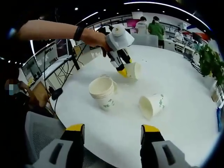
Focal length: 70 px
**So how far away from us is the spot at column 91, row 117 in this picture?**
24.8 cm.

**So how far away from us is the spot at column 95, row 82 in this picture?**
23.4 cm.

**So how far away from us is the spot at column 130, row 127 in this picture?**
20.0 cm.

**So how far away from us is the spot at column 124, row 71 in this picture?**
28.5 cm.

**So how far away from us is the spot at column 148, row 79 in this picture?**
33.8 cm.

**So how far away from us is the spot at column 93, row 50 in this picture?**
439.0 cm.

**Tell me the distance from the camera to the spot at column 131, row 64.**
28.0 cm.

